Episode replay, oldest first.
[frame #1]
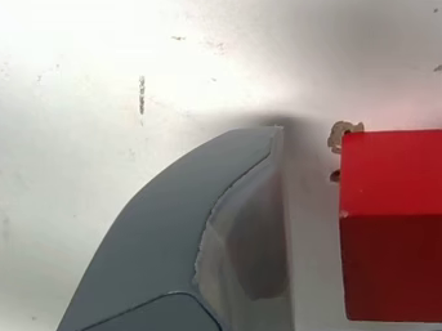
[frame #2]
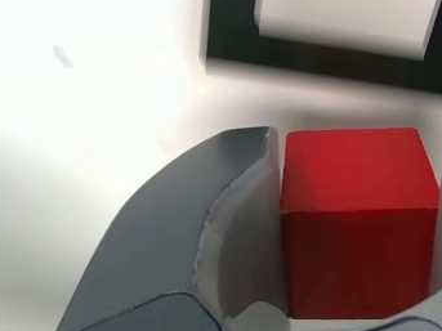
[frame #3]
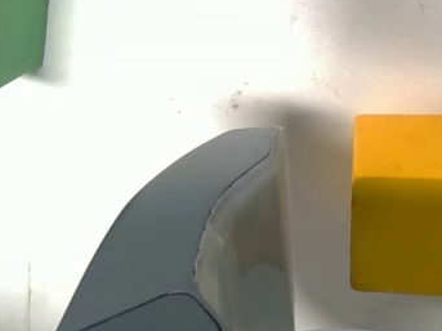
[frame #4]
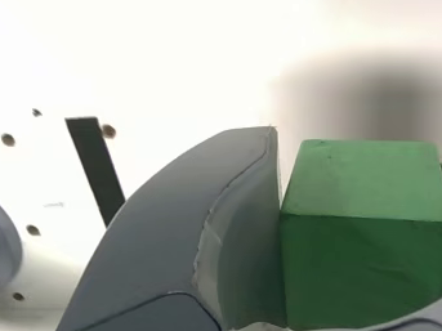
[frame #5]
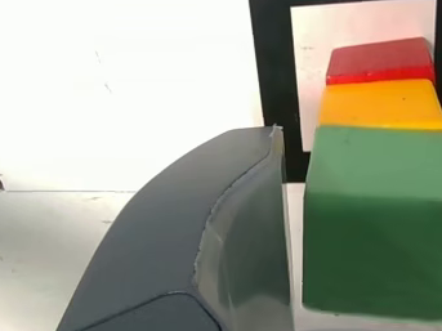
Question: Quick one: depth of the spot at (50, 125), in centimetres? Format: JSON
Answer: {"answer_cm": 27.9}

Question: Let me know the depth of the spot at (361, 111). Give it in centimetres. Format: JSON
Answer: {"answer_cm": 16.2}

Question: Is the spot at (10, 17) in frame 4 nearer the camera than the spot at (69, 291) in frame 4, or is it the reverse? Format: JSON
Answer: {"answer": "spot at (10, 17) in frame 4"}

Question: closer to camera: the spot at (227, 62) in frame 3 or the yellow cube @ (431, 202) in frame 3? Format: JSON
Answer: {"answer": "yellow cube @ (431, 202) in frame 3"}

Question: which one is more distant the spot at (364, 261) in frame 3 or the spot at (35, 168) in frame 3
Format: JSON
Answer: {"answer": "spot at (35, 168) in frame 3"}

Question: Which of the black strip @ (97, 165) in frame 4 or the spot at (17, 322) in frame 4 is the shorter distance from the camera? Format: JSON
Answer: {"answer": "black strip @ (97, 165) in frame 4"}

